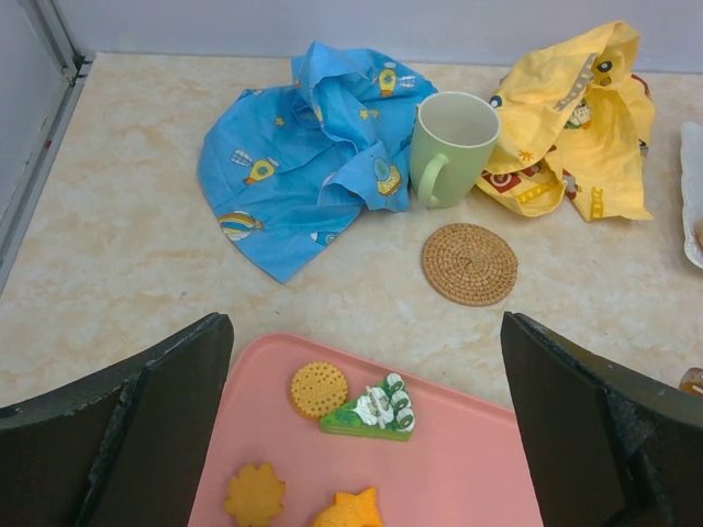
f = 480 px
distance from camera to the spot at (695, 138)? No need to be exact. 59 centimetres
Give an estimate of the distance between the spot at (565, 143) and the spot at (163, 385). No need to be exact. 60 centimetres
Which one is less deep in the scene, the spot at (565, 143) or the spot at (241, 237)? the spot at (241, 237)
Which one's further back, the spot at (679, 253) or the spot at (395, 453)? the spot at (679, 253)
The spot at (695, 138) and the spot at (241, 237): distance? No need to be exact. 58 centimetres
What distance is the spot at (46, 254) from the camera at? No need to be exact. 46 centimetres
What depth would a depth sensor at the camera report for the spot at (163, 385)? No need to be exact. 10 centimetres
